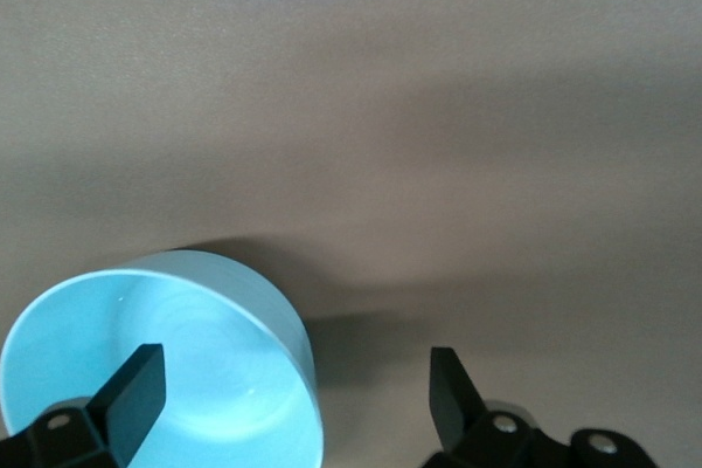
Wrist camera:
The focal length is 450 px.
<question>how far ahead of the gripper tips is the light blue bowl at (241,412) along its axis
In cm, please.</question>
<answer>around 3.5 centimeters</answer>
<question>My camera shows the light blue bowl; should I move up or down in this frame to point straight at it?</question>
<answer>down</answer>
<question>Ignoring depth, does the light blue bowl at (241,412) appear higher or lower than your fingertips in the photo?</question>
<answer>lower</answer>
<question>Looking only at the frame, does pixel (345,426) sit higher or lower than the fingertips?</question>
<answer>lower</answer>
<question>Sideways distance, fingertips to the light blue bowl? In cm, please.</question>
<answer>3.0 centimeters to the left</answer>
